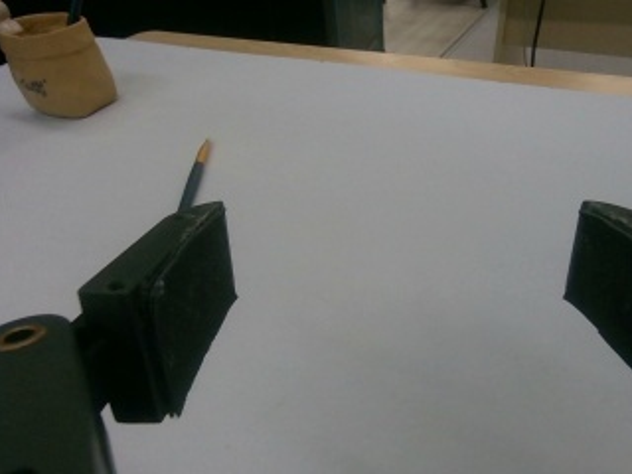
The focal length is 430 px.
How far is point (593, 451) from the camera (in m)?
0.163
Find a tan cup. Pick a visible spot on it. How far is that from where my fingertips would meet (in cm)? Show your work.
Where the fingertips would meet: at (404, 261), depth ≈ 11.2 cm
Tan cup: at (58, 68), depth ≈ 38.1 cm
Ahead = object depth - fingertip depth = 38.1 - 11.2 = 26.9 cm
Right of the fingertips ≈ -28.8 cm
Down from the fingertips ≈ -15.7 cm
Total distance = √(ahead² + right² + down²) = √(26.9² + (-28.8)² + (-15.7)²) = 42.4 cm
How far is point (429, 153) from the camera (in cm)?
32.8
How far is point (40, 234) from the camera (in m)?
0.281
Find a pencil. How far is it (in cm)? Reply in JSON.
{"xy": [194, 174], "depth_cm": 31.3}
